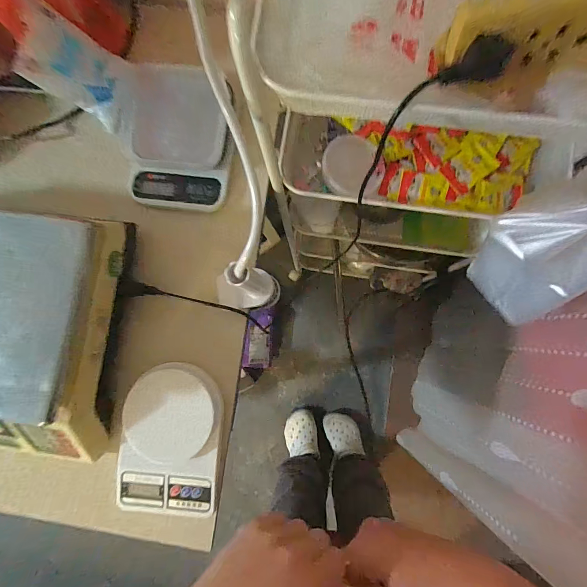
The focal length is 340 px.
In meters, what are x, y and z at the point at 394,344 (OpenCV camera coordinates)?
(0.356, 0.180, 1.189)

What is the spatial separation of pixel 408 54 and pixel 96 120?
0.464 meters

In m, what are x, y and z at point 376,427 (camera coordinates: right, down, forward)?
(0.289, 0.463, 1.171)

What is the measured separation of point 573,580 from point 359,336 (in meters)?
0.807

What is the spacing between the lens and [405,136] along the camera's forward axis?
52.9 cm

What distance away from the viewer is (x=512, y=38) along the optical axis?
26.2cm

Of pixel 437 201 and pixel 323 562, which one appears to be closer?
pixel 323 562

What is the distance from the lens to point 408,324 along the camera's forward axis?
3.835 feet

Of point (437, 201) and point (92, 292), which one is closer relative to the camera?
point (92, 292)

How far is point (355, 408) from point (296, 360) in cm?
26.6

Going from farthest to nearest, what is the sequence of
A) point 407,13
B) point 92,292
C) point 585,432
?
point 585,432, point 92,292, point 407,13

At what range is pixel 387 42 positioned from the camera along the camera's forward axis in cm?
29.4

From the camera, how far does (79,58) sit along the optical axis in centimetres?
45.9

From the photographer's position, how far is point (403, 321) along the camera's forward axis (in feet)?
3.860

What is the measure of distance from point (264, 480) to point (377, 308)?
711 millimetres

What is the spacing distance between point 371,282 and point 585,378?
0.625 metres

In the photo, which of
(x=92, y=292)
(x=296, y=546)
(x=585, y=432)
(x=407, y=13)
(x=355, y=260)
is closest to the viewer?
(x=296, y=546)

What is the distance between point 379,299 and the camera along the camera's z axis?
1.200 metres

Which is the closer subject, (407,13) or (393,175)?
(407,13)

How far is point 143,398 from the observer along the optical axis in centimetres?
42.9

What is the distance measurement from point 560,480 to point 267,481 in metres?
0.874

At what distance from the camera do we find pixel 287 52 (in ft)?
0.959

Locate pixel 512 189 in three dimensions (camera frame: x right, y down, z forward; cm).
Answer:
(33.4, -15.8, 51.4)
